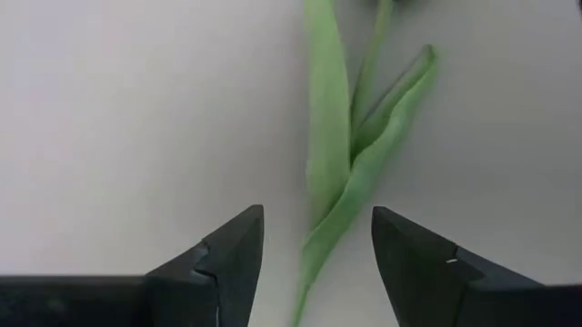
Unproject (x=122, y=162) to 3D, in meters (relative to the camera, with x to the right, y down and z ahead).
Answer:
(-0.075, -0.001, 0.129)

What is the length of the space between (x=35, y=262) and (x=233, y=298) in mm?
149

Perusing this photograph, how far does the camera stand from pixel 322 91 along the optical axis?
96 millimetres

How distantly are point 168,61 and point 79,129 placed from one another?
5.3 centimetres

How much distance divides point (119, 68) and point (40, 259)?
114 mm

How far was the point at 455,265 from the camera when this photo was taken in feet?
0.207

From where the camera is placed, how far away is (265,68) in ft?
0.358

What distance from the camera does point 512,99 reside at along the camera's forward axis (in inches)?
4.00

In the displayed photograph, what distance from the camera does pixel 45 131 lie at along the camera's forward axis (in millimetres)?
129

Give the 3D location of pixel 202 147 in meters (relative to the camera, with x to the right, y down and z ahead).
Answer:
(-0.037, -0.007, 0.122)

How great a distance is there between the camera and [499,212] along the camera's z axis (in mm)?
115

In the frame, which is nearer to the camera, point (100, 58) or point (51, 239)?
point (100, 58)

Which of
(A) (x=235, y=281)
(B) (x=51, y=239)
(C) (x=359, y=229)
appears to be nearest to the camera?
(A) (x=235, y=281)

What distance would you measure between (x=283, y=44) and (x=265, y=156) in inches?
1.71

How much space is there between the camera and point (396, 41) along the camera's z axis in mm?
98

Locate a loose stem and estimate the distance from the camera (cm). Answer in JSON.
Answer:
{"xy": [328, 136], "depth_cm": 10.0}

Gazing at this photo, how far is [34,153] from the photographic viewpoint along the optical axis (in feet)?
0.436

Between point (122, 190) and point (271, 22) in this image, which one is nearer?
point (271, 22)
